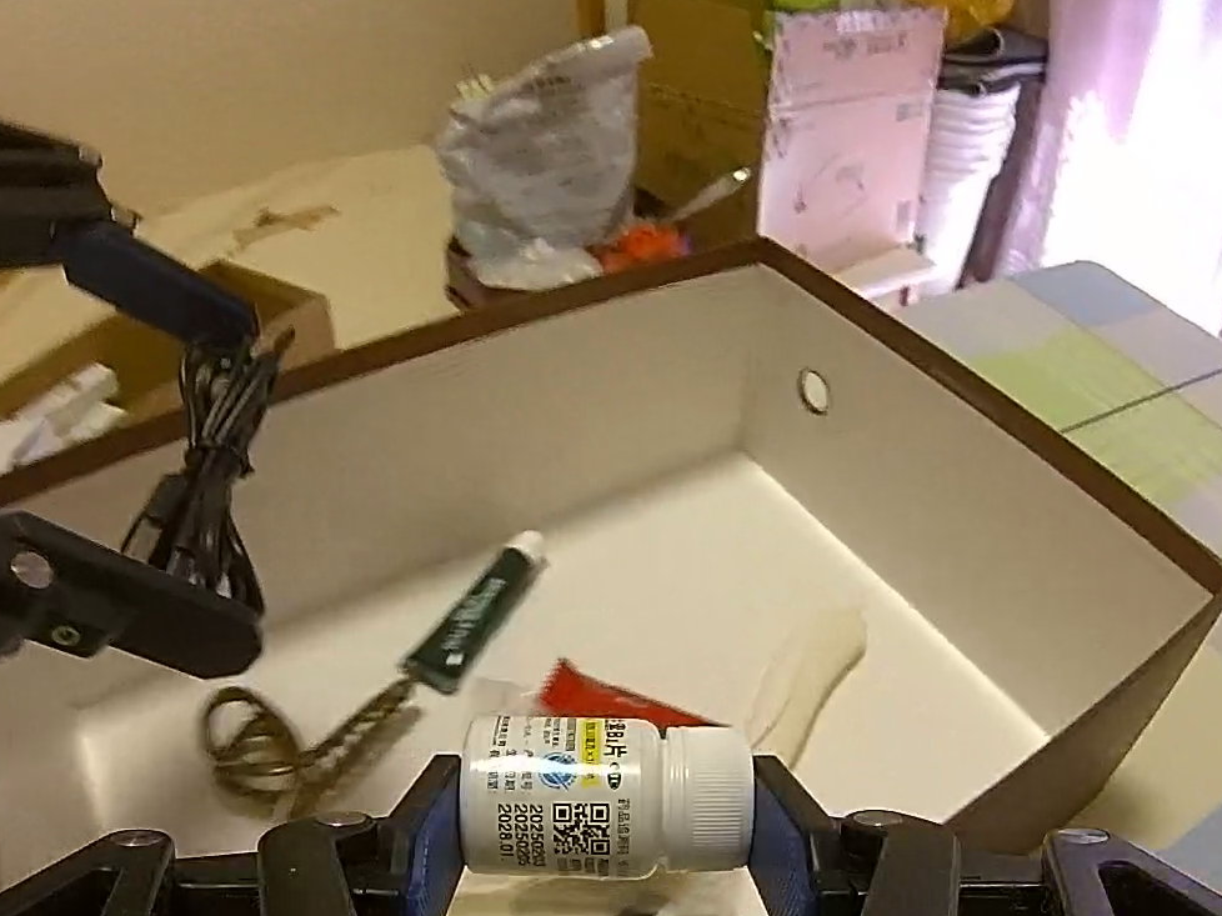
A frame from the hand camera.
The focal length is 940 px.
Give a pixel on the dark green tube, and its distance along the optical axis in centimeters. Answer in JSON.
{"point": [472, 621], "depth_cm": 35.1}
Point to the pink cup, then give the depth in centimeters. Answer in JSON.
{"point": null, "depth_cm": null}
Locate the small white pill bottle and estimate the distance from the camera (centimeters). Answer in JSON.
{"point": [604, 802], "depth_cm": 11.8}
